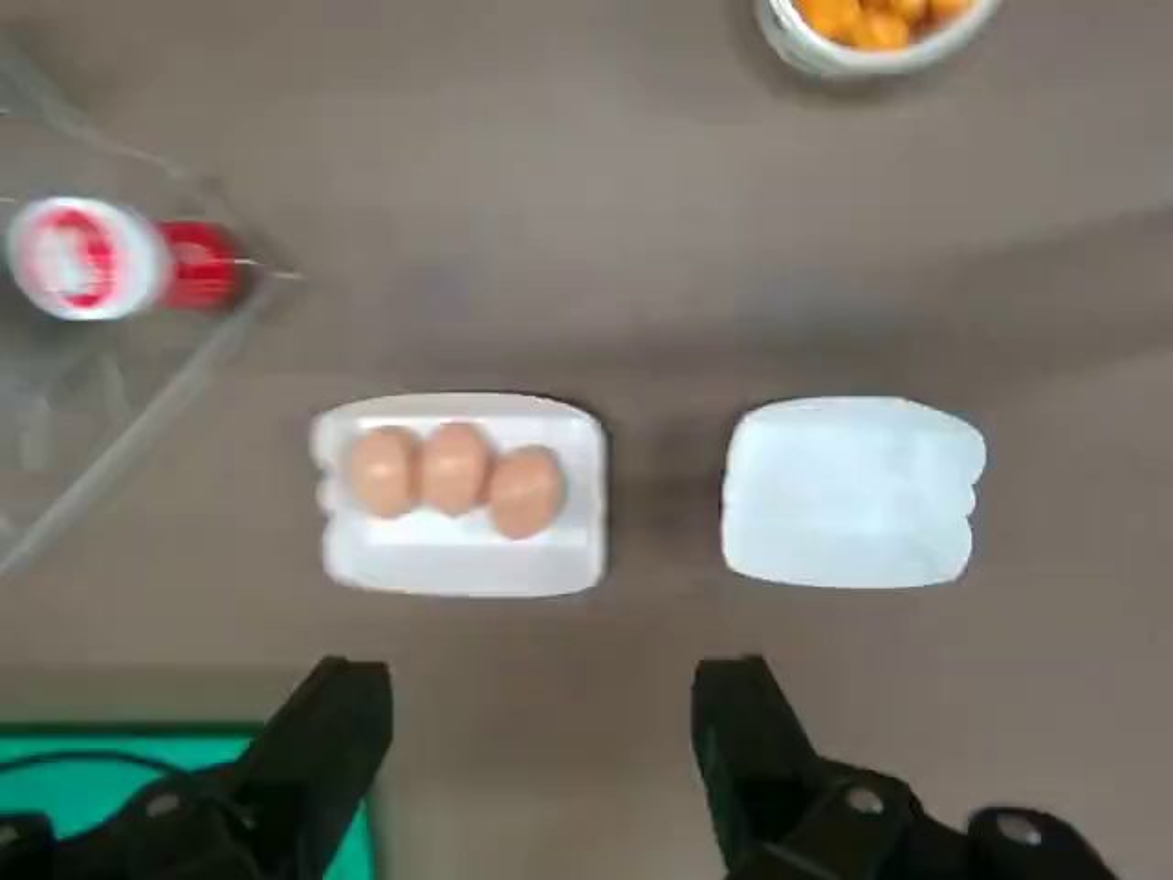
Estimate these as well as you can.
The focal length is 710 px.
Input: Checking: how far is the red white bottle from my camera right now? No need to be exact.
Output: Approximately 323 millimetres
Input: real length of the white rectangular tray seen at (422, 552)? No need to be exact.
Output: Approximately 184 millimetres
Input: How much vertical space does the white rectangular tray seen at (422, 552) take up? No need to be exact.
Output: Approximately 18 millimetres
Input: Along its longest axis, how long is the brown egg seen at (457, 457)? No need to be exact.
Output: Approximately 56 millimetres
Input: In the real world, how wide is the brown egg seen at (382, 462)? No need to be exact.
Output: Approximately 42 millimetres
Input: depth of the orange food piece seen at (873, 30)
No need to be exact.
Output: Approximately 347 millimetres
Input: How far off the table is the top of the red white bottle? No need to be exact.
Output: Approximately 113 millimetres
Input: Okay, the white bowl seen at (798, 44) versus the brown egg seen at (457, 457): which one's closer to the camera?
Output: The white bowl
